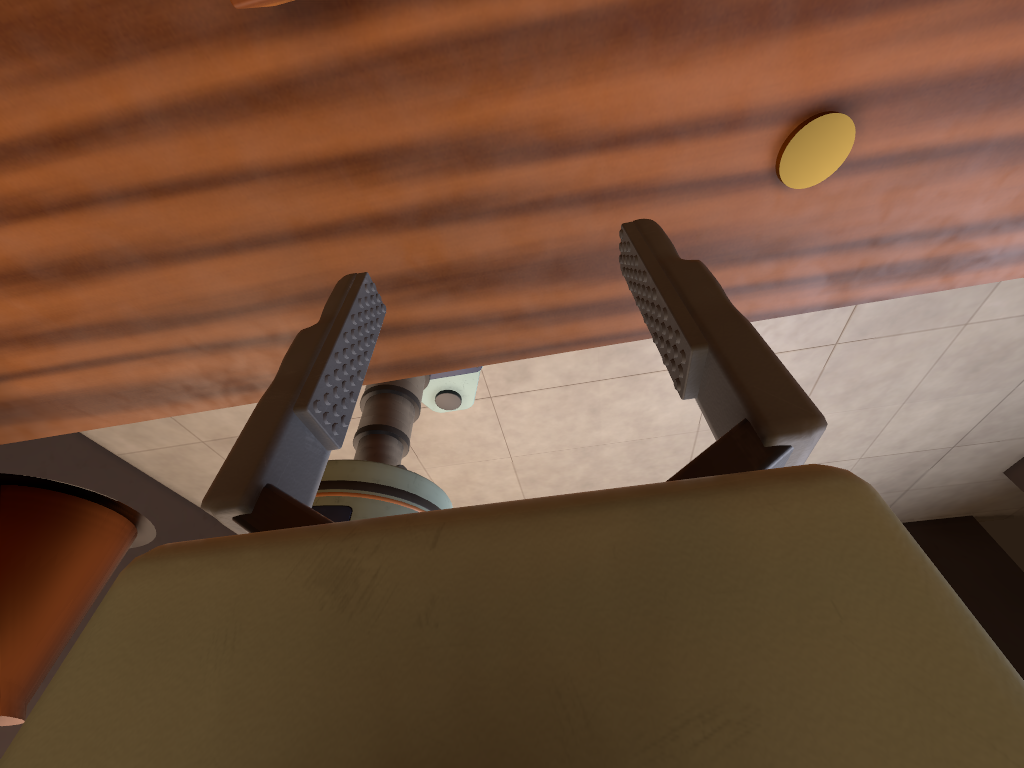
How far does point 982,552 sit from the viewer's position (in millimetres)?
2754

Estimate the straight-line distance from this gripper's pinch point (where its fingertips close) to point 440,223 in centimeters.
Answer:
22.3

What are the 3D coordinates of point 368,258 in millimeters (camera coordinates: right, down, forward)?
(-126, -110, 344)

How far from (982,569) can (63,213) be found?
14.823 feet

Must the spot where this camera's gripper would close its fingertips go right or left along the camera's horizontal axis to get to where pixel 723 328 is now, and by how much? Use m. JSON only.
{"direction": "right", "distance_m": 0.048}

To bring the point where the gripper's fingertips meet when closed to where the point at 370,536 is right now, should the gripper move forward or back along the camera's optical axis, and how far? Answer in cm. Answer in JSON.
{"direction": "back", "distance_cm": 8.6}

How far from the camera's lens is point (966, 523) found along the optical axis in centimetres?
289.2

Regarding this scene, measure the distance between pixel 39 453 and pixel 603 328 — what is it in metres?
2.602

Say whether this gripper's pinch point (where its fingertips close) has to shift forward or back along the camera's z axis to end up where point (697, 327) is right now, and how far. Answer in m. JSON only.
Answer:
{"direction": "back", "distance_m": 0.048}

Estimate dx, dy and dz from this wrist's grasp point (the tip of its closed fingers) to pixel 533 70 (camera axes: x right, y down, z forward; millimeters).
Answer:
(19, -166, 126)

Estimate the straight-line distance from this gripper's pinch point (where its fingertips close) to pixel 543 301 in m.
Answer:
0.258

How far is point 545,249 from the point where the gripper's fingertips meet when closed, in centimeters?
23.1

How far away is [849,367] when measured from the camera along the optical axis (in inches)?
69.59

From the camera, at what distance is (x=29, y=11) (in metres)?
0.229

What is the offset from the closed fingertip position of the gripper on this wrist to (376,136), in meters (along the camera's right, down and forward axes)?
(-0.091, -0.138, 0.150)

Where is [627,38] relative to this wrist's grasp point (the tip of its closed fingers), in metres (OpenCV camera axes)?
(0.078, -0.179, 0.117)

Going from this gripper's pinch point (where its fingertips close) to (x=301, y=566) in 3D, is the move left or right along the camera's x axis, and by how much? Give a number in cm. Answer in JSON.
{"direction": "left", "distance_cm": 1.7}

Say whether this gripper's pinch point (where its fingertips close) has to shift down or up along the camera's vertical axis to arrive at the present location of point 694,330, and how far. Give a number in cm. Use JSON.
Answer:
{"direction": "down", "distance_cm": 2.7}

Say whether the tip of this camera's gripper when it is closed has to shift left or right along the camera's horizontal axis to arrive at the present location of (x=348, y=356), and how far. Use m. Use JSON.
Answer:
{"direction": "left", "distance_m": 0.038}

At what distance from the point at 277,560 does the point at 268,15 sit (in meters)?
0.327
